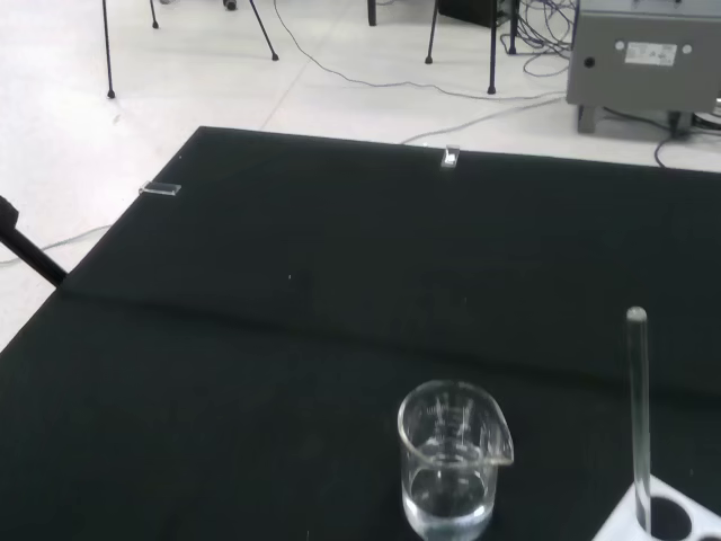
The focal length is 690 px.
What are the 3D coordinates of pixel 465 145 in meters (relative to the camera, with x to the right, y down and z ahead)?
(0.332, -0.411, 2.248)

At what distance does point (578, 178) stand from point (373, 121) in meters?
1.650

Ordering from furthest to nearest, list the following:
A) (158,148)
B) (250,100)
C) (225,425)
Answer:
(250,100) → (158,148) → (225,425)

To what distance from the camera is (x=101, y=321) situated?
2.170 ft

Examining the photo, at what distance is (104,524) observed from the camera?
502 millimetres

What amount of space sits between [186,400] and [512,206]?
0.409 metres

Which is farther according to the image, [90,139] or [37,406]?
[90,139]

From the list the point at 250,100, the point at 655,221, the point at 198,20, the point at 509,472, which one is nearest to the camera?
the point at 509,472

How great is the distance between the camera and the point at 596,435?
0.540m

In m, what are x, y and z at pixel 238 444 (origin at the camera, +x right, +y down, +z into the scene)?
(-0.100, 0.138, 0.548)

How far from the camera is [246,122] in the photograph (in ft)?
7.952

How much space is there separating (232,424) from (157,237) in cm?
27.9

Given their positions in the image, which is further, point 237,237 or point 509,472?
point 237,237

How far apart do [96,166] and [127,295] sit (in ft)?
5.700

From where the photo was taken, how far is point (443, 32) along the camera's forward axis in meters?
2.909

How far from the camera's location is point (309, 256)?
720mm

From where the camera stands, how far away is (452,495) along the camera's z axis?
1.478ft

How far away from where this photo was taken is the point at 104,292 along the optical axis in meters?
0.692

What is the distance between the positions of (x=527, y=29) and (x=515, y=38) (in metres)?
0.078

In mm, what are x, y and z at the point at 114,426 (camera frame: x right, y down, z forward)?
(-204, 127, 568)

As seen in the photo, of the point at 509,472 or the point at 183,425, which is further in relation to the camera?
the point at 183,425

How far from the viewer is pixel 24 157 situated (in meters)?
2.329

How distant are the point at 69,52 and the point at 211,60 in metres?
0.645
